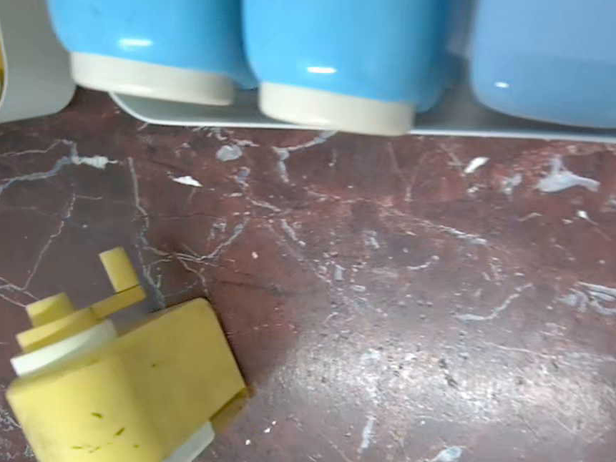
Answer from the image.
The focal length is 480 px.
| depth reading for point (197,166) | 0.262 m |
| camera range to point (162,327) | 0.240 m |
| range delta point (214,192) minus point (589,58) | 0.149 m |
| depth to point (8,324) | 0.334 m |
| nearer the camera, point (481,202) or point (145,264) | point (481,202) |
